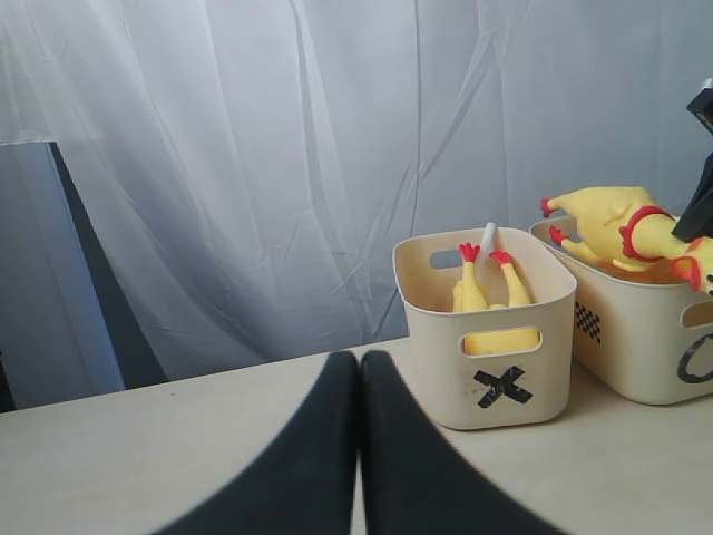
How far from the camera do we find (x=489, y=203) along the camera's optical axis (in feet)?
2.931

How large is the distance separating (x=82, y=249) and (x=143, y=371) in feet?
0.838

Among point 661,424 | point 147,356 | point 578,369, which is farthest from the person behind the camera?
point 147,356

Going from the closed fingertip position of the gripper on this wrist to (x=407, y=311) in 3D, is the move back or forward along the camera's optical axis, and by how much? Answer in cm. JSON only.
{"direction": "forward", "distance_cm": 44.8}

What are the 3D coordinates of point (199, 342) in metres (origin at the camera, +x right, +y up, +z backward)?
(-0.284, -0.183, -1.006)

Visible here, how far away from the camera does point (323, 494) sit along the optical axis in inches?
2.61

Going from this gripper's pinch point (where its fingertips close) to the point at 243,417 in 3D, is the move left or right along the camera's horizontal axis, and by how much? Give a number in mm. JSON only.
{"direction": "left", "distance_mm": 133}

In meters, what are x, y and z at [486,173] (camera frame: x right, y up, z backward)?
(0.209, 0.110, -0.875)

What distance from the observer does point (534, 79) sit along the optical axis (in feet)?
2.733

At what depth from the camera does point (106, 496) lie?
0.554 meters

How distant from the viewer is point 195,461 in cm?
58.7

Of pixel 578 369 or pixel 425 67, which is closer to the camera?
pixel 578 369

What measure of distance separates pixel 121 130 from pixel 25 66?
0.515 feet

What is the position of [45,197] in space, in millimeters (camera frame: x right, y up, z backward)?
(-496, 71, -888)

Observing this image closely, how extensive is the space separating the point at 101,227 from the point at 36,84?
0.235m

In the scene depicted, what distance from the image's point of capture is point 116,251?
92.5cm

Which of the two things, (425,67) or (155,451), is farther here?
(425,67)

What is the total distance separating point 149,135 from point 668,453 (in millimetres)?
769

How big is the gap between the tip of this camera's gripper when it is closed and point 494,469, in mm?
461

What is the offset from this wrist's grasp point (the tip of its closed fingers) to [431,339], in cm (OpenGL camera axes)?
(7.4, -6.4, -42.5)

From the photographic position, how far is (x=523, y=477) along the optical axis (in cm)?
51.0

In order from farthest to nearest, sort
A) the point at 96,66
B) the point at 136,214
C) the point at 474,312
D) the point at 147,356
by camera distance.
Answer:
the point at 147,356 > the point at 136,214 > the point at 96,66 > the point at 474,312

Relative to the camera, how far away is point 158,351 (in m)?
1.011

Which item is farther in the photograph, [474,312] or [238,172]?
[238,172]

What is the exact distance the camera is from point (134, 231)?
2.987 feet

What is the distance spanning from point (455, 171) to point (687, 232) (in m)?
0.418

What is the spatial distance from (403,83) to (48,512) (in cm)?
67.7
